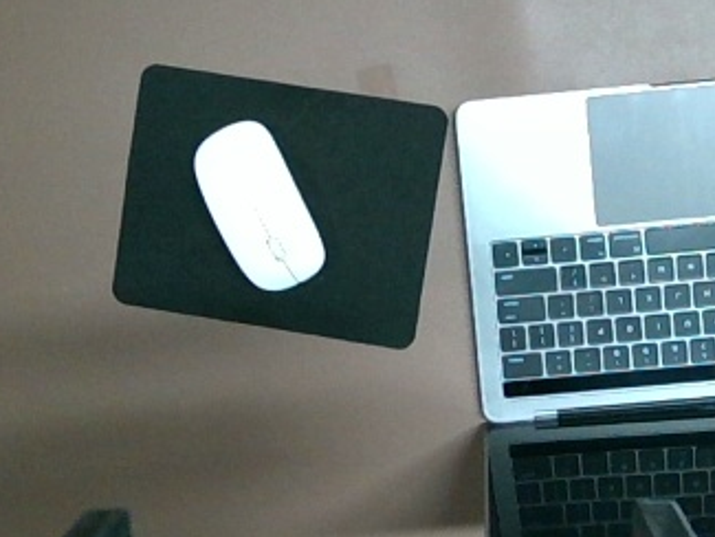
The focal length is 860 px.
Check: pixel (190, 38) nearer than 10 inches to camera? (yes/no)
No
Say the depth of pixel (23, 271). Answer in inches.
23.6 inches
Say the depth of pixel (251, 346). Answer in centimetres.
58.3 centimetres
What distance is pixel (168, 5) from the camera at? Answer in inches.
22.2 inches
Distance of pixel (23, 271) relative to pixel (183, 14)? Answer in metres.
0.205 metres
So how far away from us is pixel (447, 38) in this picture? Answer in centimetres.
54.1 centimetres
